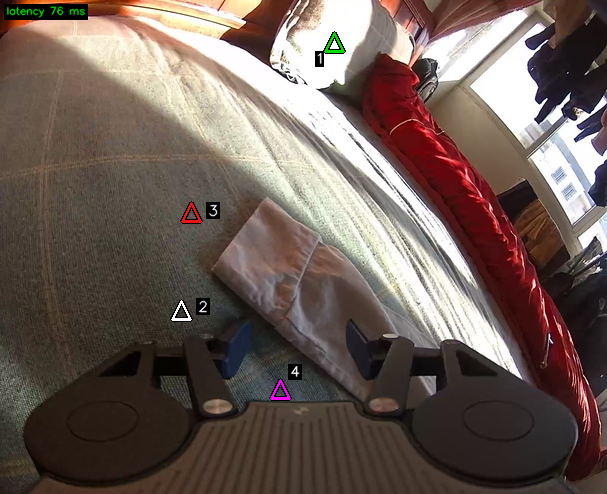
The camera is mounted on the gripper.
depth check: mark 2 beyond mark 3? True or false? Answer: false
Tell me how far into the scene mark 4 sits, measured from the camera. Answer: approximately 0.146 metres
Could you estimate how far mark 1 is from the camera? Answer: approximately 0.565 metres
